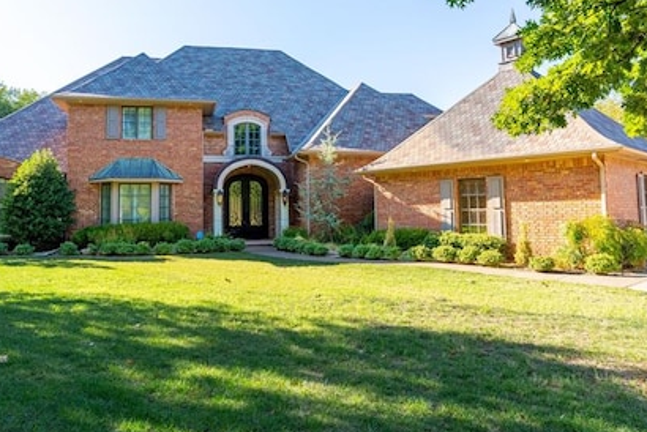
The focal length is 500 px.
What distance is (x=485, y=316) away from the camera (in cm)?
695

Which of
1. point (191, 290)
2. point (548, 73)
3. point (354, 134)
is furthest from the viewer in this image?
point (354, 134)

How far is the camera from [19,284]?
880 centimetres

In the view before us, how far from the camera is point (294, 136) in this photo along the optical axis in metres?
21.9

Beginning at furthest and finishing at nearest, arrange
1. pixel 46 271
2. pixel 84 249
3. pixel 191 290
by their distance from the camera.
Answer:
pixel 84 249 > pixel 46 271 > pixel 191 290

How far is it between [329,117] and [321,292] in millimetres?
14295

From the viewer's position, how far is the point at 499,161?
14.0 m

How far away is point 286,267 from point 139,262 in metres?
4.06

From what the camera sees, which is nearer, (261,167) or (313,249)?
(313,249)

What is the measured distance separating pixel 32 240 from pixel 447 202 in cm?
1342

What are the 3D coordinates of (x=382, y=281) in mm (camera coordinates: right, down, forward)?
(1125, 1255, 10134)

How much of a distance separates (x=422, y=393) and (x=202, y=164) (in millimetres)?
16424

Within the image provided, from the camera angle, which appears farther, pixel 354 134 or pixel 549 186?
pixel 354 134

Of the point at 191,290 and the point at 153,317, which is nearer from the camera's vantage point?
the point at 153,317

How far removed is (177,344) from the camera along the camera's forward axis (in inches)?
201

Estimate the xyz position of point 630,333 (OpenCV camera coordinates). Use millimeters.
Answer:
(3464, 1310, 6156)

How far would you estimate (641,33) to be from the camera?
15.9 ft

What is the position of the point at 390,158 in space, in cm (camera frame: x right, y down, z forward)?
(223, -199, 1719)

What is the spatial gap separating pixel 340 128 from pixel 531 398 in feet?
56.7

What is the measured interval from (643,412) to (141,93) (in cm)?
1745

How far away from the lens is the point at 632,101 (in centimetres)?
589

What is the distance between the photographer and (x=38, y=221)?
15870 mm

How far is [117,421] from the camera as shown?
10.8 feet
